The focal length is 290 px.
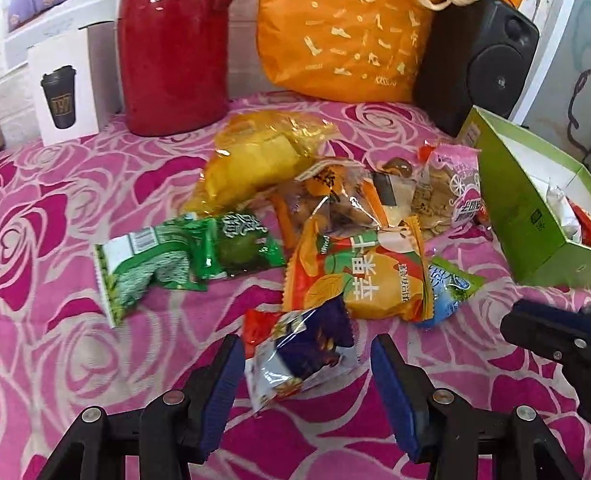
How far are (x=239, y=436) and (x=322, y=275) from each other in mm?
97

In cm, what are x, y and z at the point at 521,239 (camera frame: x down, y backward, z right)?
(-0.5, -20.9, 20.3)

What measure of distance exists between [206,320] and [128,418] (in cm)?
9.1

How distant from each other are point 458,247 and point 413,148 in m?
0.147

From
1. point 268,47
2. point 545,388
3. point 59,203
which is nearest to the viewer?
point 545,388

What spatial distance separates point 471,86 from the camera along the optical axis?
293 mm

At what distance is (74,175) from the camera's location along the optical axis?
0.228 m

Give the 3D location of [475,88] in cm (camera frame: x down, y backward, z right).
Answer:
(-20.5, -29.4, 22.9)

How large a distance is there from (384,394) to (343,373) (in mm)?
57

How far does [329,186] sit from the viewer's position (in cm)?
19.6

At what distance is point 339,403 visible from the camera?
0.443ft

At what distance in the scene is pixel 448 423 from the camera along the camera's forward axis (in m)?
0.057

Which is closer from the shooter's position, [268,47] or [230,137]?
[230,137]

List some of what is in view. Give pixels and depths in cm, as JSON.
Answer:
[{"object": "green box", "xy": [541, 235], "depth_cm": 18.3}, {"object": "dark packet", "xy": [307, 350], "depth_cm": 12.6}]

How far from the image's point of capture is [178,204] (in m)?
0.211

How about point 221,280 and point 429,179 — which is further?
point 429,179

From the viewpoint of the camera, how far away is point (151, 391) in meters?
0.125

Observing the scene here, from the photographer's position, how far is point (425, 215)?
209mm
